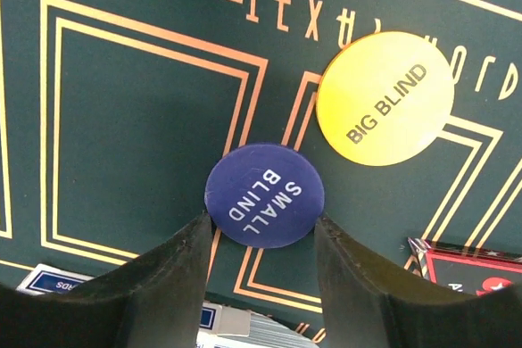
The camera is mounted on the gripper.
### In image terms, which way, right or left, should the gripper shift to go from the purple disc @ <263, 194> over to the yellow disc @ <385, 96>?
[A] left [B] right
B

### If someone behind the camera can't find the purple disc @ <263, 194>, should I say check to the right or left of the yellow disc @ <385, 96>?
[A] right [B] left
B

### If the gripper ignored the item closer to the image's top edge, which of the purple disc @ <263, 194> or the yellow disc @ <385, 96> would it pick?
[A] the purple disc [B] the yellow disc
A

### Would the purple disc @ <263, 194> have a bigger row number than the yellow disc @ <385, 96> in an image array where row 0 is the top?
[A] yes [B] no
A

